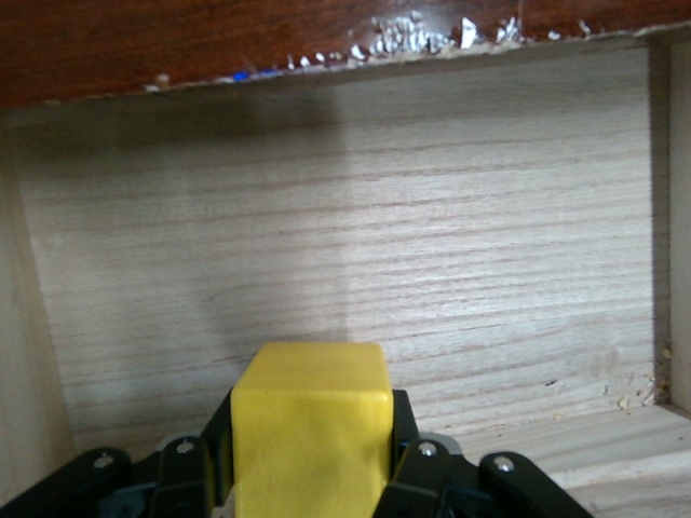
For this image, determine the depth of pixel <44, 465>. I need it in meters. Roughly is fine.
About 0.18m.

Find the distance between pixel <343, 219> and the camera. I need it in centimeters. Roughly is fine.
About 20cm.

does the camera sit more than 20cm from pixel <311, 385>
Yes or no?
No.

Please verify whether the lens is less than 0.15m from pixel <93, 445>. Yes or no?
No.

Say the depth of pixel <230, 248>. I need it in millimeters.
About 193mm.

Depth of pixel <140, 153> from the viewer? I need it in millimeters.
About 185mm.

